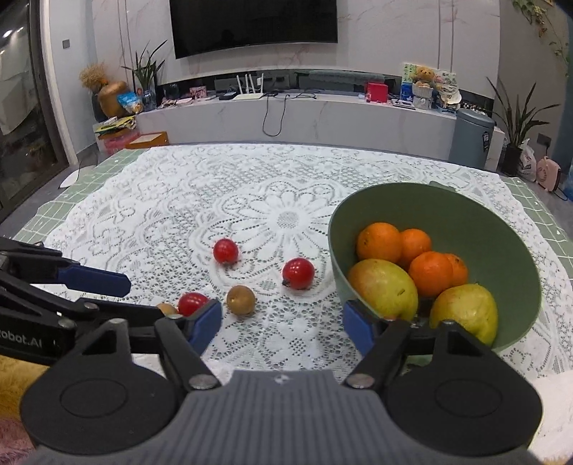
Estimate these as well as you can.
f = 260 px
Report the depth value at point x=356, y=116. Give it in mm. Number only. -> 1500
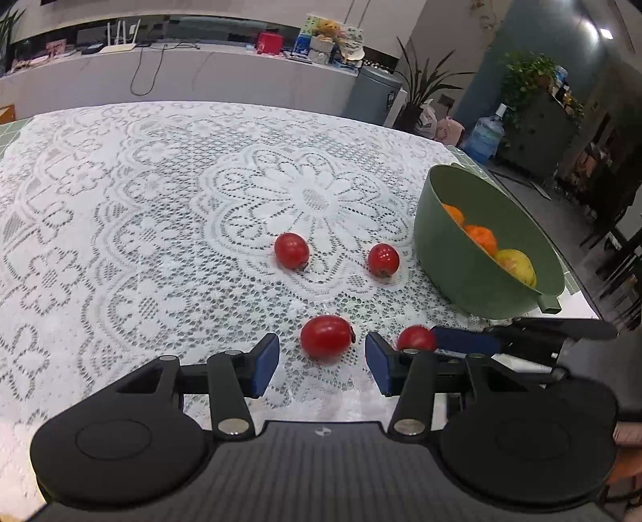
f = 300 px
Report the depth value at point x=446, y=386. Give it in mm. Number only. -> 89
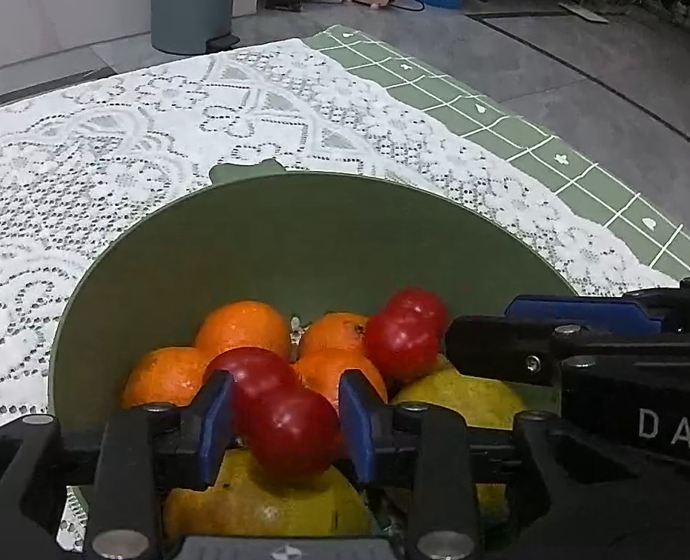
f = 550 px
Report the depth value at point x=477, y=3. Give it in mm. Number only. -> 2396
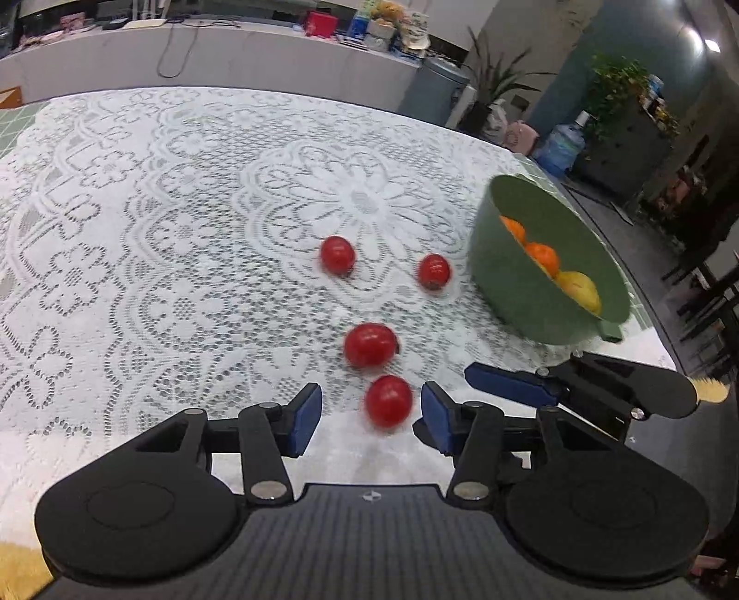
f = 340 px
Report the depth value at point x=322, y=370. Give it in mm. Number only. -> 218
